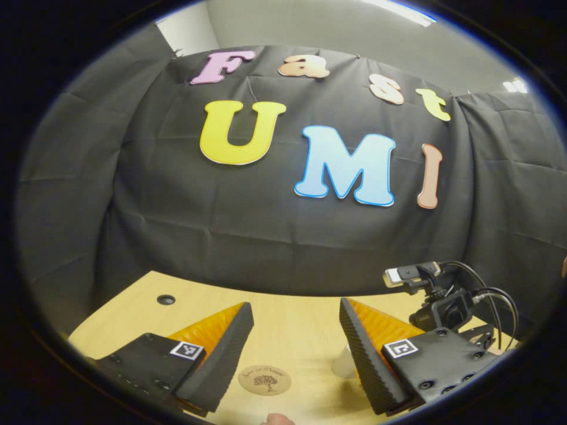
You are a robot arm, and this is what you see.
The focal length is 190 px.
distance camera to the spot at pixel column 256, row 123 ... 71 cm
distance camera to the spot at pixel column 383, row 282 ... 73 cm
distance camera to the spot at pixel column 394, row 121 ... 69 cm
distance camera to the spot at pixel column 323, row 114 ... 70 cm
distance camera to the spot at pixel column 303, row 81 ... 69 cm
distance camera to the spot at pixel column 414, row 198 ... 70 cm
